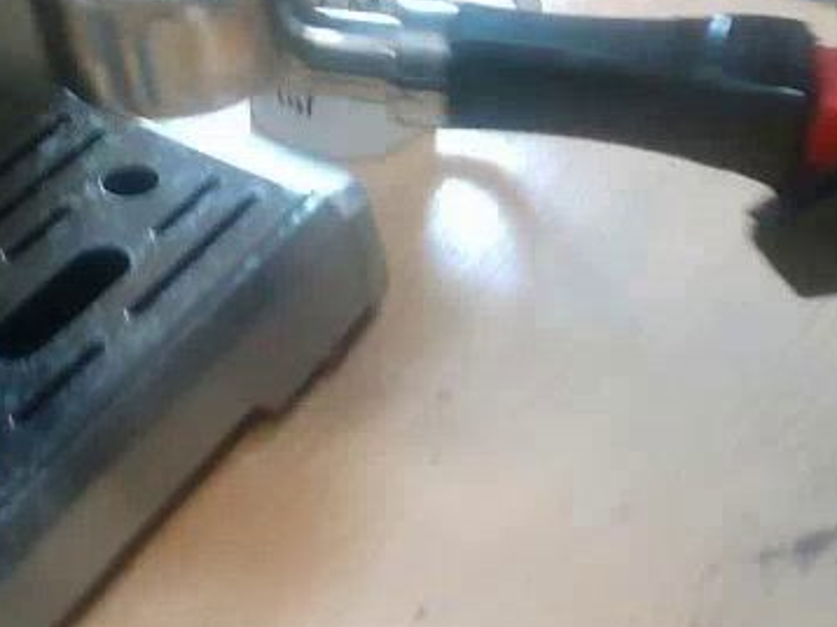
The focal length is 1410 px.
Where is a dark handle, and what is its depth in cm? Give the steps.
Location: (704, 90)
Endpoints: (447, 87), (812, 102)
Size in the image = sqrt((812 - 447)^2 + (102 - 87)^2) = 365 px
Physical size: about 7.0 cm
Depth = focal length * physical size / size in the image = 1410 * 7.0 / 365 = 27.0 cm
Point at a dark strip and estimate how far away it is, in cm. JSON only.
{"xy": [195, 253], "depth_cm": 43.9}
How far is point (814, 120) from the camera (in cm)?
26.6
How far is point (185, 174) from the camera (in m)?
0.465
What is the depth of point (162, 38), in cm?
28.2
